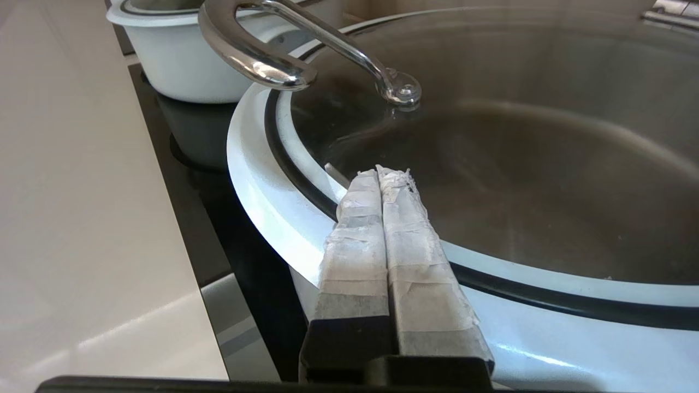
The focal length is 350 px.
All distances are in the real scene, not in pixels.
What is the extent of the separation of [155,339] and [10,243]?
22.1cm

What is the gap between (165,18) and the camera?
409 mm

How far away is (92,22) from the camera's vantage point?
0.97m

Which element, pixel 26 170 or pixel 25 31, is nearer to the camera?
pixel 26 170

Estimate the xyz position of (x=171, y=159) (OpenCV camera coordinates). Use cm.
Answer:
(-19.9, -4.3, 38.8)

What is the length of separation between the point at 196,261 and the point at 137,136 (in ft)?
0.85

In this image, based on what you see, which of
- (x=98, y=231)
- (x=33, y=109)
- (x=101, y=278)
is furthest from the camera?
(x=33, y=109)

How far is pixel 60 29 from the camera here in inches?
36.61

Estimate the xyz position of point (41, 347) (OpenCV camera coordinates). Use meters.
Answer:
(-0.207, 0.101, 0.232)

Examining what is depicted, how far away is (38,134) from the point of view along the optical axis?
492mm

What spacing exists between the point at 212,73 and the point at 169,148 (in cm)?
12.1

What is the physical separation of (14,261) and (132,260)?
0.12 metres

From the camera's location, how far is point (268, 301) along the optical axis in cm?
24.0

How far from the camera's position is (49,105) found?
56.4cm

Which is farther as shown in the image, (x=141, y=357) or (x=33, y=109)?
(x=33, y=109)

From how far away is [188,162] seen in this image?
0.38 m

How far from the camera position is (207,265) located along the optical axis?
0.27 m

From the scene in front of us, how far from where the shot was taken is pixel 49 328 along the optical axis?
9.63 inches

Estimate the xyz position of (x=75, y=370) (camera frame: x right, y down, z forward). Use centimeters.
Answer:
(-17.2, 10.8, 21.6)

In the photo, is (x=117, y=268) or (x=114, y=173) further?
(x=114, y=173)

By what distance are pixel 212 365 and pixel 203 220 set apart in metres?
0.14

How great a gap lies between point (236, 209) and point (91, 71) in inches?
22.96

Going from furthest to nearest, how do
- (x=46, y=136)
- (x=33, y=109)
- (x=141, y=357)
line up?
1. (x=33, y=109)
2. (x=46, y=136)
3. (x=141, y=357)
